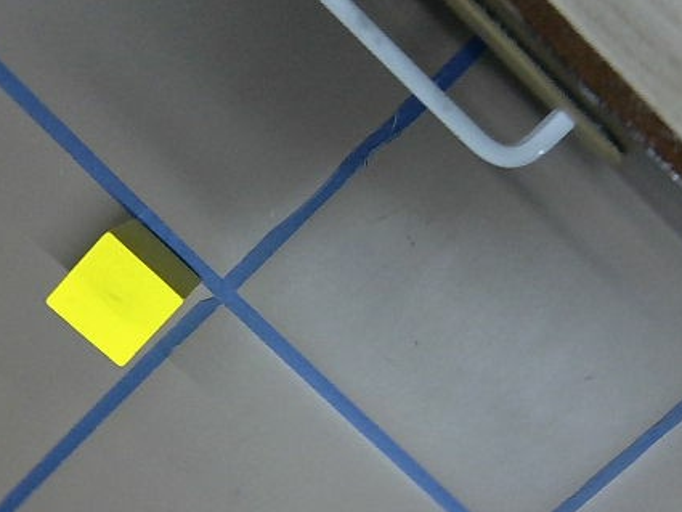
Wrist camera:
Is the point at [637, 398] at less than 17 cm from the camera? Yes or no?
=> No
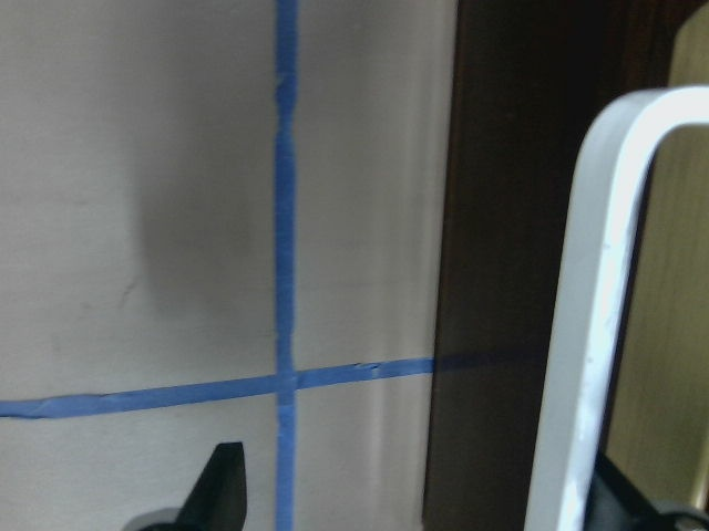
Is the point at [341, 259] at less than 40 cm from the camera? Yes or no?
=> Yes
